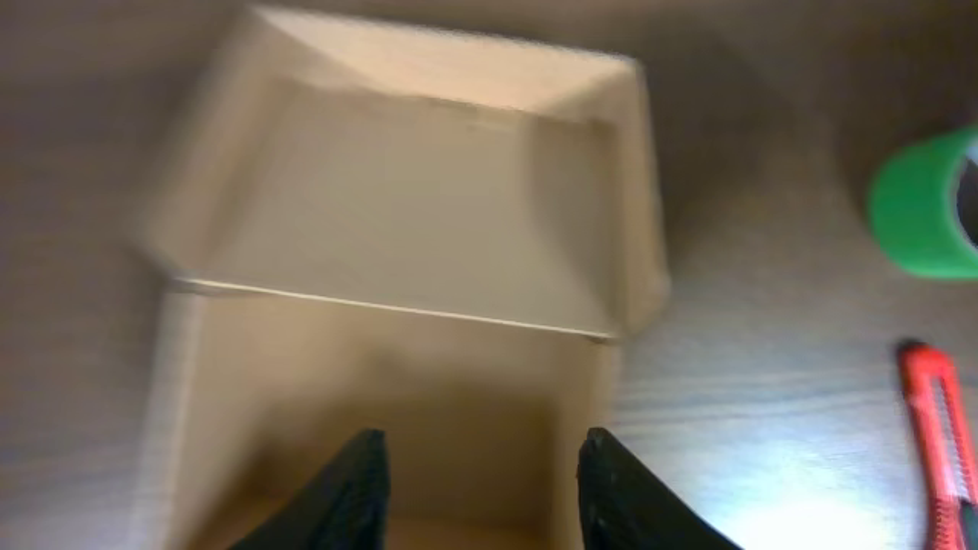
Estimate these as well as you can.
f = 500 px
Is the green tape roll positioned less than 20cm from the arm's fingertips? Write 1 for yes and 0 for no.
0
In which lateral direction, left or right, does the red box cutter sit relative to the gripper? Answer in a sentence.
It's right for the red box cutter.
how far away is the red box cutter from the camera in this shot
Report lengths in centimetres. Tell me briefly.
About 30.6cm.
